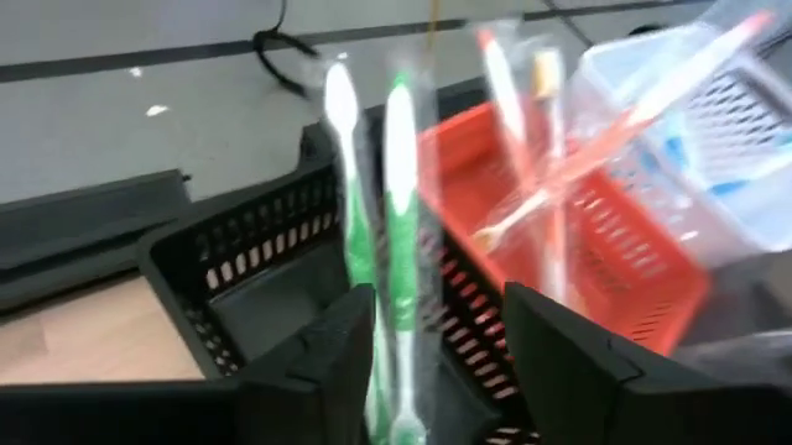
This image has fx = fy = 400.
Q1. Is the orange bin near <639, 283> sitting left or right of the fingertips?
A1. Right, as far as I can tell.

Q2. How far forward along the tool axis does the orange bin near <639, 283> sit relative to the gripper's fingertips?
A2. Approximately 11.4 cm.

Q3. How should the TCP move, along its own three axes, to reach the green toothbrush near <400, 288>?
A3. Shift 1.0 cm left, 2.7 cm down and 5.3 cm forward.

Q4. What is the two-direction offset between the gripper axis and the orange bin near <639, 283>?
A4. To center the orange bin near <639, 283> on the tool axis, the gripper moves 13.1 cm right and 5.7 cm down.

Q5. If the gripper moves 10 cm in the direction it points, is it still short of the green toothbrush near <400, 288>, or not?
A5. No.

